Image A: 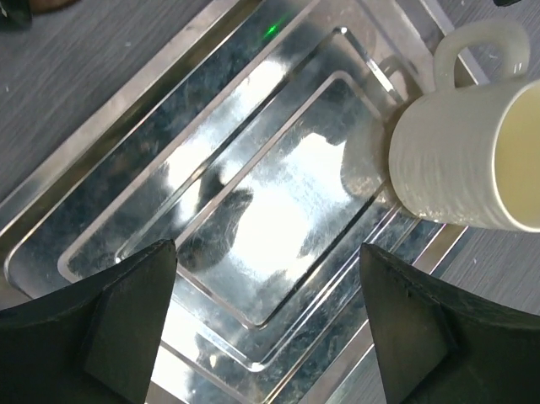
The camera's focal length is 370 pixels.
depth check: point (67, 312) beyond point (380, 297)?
no

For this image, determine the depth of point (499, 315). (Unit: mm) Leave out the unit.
74

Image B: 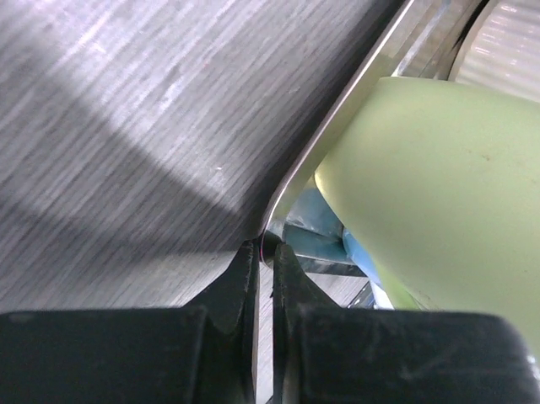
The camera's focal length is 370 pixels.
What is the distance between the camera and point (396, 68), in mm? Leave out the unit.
151

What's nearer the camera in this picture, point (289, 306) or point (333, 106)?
point (289, 306)

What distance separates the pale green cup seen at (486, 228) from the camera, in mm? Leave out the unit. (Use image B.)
97

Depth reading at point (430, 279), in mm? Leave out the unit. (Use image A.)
100

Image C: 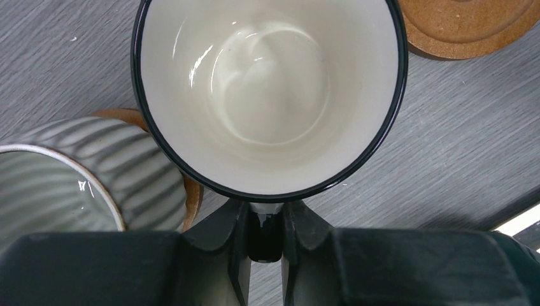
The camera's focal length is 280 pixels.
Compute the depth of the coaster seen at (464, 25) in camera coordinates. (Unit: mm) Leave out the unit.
169

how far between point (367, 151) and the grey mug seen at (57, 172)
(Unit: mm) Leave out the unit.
187

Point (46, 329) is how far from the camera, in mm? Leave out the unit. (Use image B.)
32

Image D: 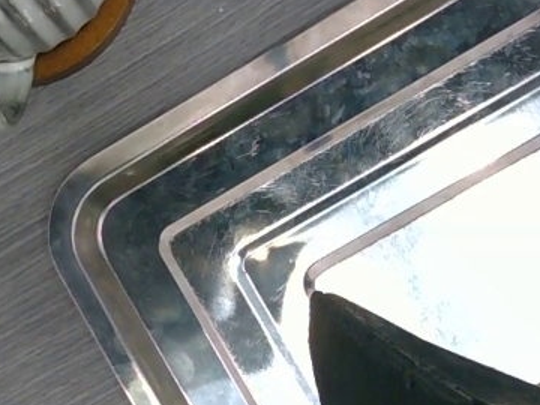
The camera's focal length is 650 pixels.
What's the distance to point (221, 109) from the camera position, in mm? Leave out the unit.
277

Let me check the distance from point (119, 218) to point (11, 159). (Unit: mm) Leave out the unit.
55

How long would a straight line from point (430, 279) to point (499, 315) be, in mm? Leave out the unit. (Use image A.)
26

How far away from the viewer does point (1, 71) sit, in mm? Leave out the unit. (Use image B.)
60

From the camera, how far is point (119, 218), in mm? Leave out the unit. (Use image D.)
272

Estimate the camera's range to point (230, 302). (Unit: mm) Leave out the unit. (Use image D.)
275

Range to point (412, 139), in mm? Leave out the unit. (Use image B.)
118

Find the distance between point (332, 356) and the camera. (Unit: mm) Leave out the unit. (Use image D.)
137

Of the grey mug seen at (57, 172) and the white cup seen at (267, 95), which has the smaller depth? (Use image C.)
white cup

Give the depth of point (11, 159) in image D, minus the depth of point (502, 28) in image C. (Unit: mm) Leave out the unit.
102

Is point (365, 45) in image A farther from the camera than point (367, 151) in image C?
yes

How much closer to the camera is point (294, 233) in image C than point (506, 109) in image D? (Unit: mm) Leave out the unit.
208

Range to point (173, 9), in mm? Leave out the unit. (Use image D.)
279

